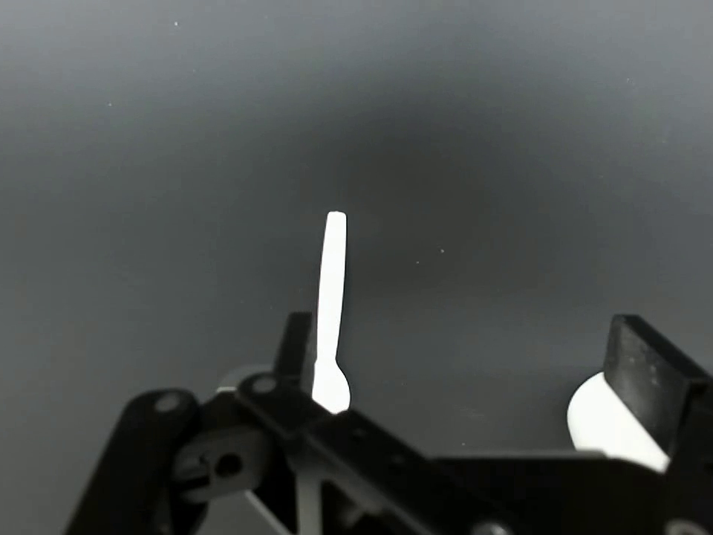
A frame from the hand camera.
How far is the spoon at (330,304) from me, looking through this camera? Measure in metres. That's 0.326 m.
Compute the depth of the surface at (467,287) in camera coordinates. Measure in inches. The surface at (467,287) sits about 12.6 in away.
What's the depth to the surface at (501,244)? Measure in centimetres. It's about 31.0 cm away.
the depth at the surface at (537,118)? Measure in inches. That's 11.2 in.
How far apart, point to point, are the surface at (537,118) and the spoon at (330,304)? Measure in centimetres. Approximately 15.4 cm.
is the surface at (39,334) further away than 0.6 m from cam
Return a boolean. False
